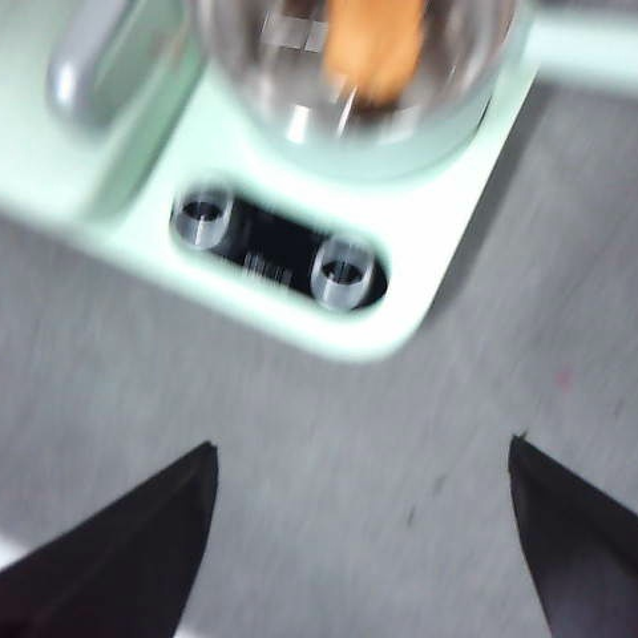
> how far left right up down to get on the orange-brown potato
0.6 cm to the right, 9.1 cm up
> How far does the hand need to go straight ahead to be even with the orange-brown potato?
21.6 cm
